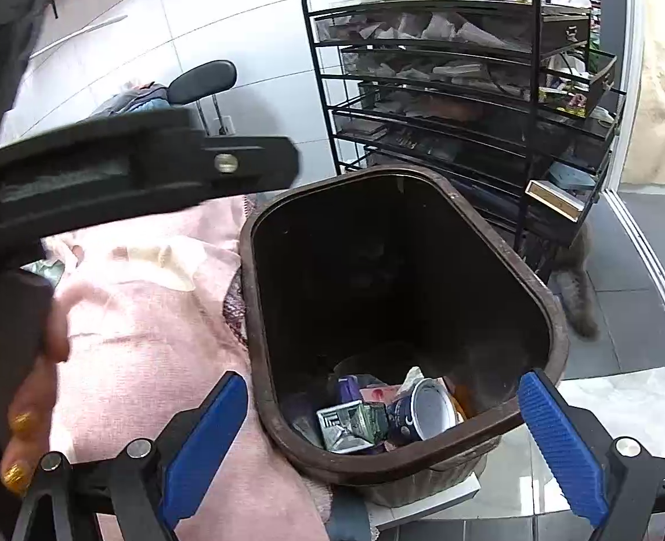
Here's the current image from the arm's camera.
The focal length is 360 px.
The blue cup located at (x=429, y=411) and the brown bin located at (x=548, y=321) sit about 24.0 centimetres from each other.
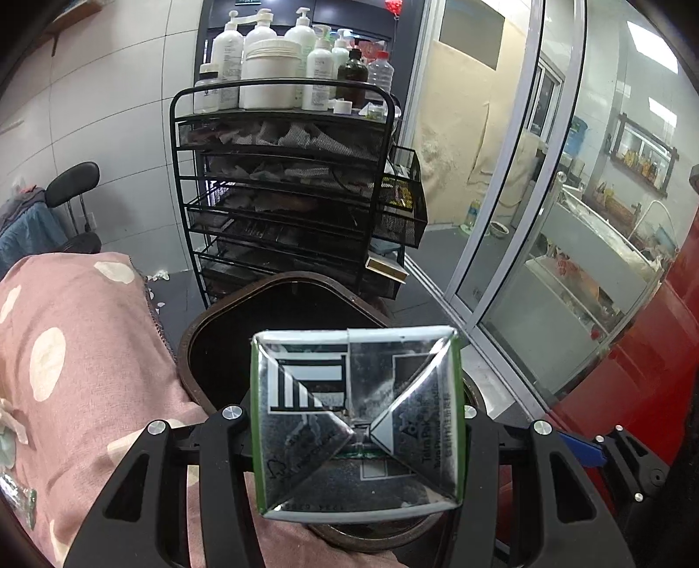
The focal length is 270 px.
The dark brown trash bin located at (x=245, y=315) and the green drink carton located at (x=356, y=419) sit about 26.9 centimetres from each other.
